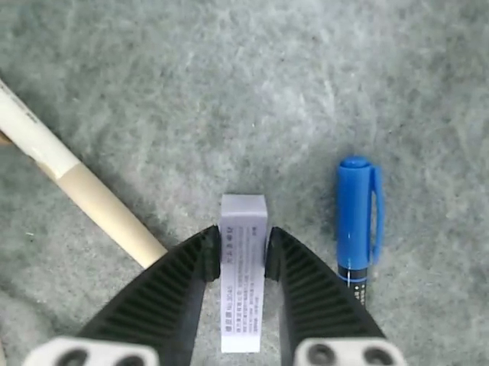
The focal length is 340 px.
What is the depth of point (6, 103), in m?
0.109
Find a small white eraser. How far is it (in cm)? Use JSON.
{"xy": [244, 290], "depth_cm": 12.5}
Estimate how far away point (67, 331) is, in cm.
14.4
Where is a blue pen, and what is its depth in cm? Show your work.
Location: (357, 221)
Edges: (336, 229), (383, 230)
Size in the image = √((383 − 336)² + (230 − 229)²) = 47 px
Actual size ≈ 1.7 cm
Distance = focal length × actual size / size in the image = 340 × 1.7 / 47 = 12.3 cm
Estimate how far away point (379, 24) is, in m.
0.115
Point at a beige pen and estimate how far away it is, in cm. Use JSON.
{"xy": [85, 198], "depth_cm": 11.9}
